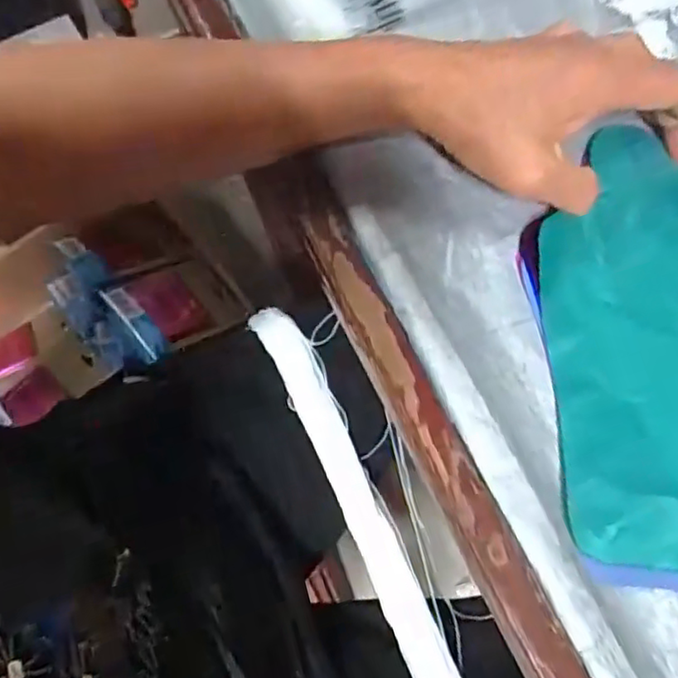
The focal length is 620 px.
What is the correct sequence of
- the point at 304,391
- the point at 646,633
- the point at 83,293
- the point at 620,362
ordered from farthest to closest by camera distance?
the point at 83,293, the point at 304,391, the point at 620,362, the point at 646,633

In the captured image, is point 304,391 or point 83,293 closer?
point 304,391

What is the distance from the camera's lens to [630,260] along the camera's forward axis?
32.0 cm

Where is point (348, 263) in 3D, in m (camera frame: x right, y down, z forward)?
(0.005, -0.038, 0.308)

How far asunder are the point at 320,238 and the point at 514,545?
167 mm

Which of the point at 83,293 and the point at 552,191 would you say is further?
the point at 83,293

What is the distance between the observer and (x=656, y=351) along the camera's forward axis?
31.2 cm

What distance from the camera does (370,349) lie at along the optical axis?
0.297m

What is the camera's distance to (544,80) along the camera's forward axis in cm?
27.5

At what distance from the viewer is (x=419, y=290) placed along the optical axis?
30.9 cm

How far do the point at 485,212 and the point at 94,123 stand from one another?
0.649 feet

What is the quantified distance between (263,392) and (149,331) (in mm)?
322

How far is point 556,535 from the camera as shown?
28.1cm

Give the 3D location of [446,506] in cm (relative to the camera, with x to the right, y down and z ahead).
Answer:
(4.8, 7.4, 27.9)

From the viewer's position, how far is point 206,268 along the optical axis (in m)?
0.794

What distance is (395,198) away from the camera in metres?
0.332

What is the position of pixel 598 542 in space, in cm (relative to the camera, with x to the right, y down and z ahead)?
(11.7, 9.2, 28.2)

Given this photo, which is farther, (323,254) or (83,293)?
(83,293)

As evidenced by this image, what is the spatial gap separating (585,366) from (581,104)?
12.6 centimetres

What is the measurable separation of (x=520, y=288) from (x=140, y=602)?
239 mm

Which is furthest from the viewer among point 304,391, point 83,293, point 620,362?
point 83,293

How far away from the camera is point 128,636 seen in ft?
0.938

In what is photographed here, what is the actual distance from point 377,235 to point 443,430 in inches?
4.04
